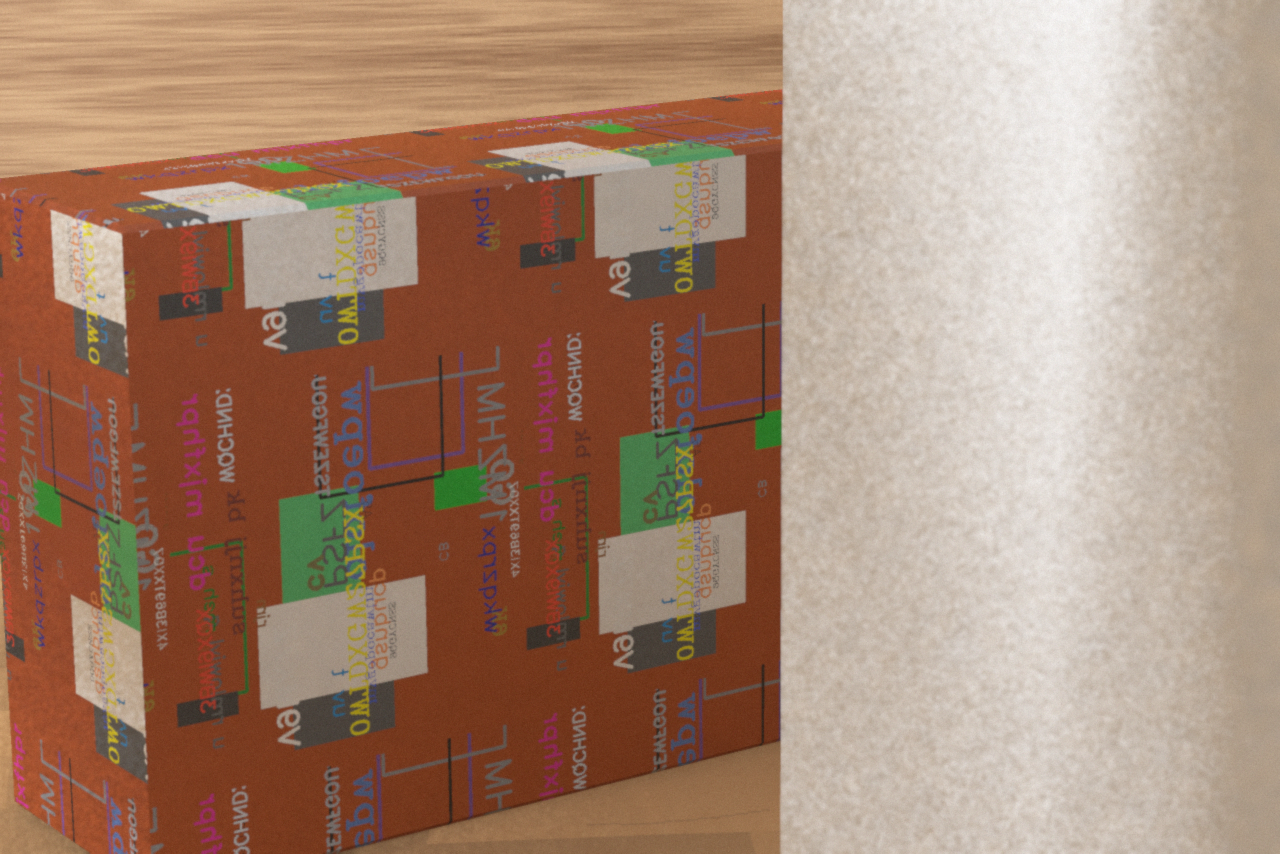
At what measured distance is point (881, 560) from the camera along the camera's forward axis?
0.265 meters

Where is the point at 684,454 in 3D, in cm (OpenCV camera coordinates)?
(0.6, 0.4, 44.4)

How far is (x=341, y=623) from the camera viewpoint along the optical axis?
417 mm

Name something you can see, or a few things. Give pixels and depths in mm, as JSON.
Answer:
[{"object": "box", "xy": [391, 475], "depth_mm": 417}]

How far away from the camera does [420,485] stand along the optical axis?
1.378 feet

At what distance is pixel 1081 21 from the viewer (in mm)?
239

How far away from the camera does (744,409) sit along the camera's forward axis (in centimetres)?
44.8

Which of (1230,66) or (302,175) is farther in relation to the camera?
(302,175)

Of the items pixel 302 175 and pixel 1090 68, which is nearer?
pixel 1090 68

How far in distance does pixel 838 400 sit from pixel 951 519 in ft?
0.049

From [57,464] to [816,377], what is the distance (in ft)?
0.561

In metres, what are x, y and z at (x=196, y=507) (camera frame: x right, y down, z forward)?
(-0.054, 0.010, 0.402)

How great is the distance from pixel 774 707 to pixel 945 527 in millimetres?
206

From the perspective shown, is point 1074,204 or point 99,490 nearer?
point 1074,204

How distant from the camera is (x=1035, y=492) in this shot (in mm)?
250

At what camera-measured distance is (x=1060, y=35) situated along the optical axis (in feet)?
0.789

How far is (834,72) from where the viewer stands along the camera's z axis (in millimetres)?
260

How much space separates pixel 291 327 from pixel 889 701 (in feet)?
0.509
